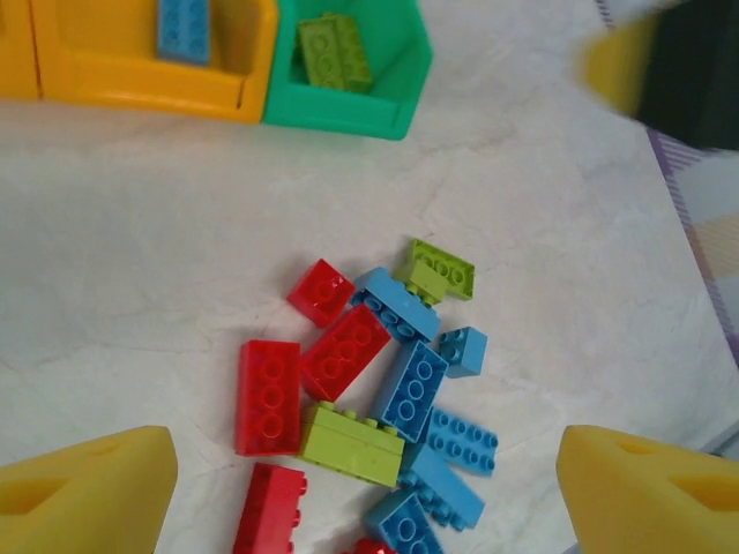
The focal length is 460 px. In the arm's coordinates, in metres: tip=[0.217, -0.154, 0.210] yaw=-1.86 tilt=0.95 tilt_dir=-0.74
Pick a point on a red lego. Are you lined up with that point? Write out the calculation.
Red lego: at (321, 294)
Spot straight below the gripper: (181, 452)
Offset right in the picture ~ 0.071 m
Offset up in the picture ~ 0.097 m
Picture right, in the arm's axes = (cos(yaw), sin(yaw)) = (cos(-1.86), sin(-1.86)) = (-0.285, -0.958)
Picture up, in the arm's axes = (-sin(yaw), cos(yaw)) = (0.958, -0.285)
Move = offset right * picture right + offset up * picture up = 0.071 * (-0.285, -0.958) + 0.097 * (0.958, -0.285) = (0.073, -0.096) m
Goal = tip + move = (0.217, -0.154) + (0.073, -0.096) = (0.290, -0.250) m
Length of the move = sqrt(0.073**2 + (-0.096)**2) = 0.121 m
Lined up (within 0.02 m)? 0.121 >= 0.02, so no
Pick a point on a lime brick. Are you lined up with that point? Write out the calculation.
Lime brick: at (450, 266)
Spot straight below the gripper: (181, 452)
Offset right in the picture ~ 0.193 m
Offset up in the picture ~ 0.146 m
Picture right, in the arm's axes = (cos(yaw), sin(yaw)) = (cos(-1.86), sin(-1.86)) = (-0.285, -0.958)
Picture up, in the arm's axes = (-sin(yaw), cos(yaw)) = (0.958, -0.285)
Move = offset right * picture right + offset up * picture up = 0.193 * (-0.285, -0.958) + 0.146 * (0.958, -0.285) = (0.085, -0.227) m
Goal = tip + move = (0.217, -0.154) + (0.085, -0.227) = (0.302, -0.381) m
Length of the move = sqrt(0.085**2 + (-0.227)**2) = 0.242 m
Lined up (within 0.02 m)? 0.242 >= 0.02, so no
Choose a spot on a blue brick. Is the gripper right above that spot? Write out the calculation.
Blue brick: at (411, 383)
Spot straight below the gripper: (181, 452)
Offset right in the picture ~ 0.141 m
Offset up in the picture ~ 0.044 m
Picture right, in the arm's axes = (cos(yaw), sin(yaw)) = (cos(-1.86), sin(-1.86)) = (-0.285, -0.958)
Picture up, in the arm's axes = (-sin(yaw), cos(yaw)) = (0.958, -0.285)
Move = offset right * picture right + offset up * picture up = 0.141 * (-0.285, -0.958) + 0.044 * (0.958, -0.285) = (0.002, -0.148) m
Goal = tip + move = (0.217, -0.154) + (0.002, -0.148) = (0.219, -0.302) m
Length of the move = sqrt(0.002**2 + (-0.148)**2) = 0.148 m
Lined up (within 0.02 m)? 0.148 >= 0.02, so no
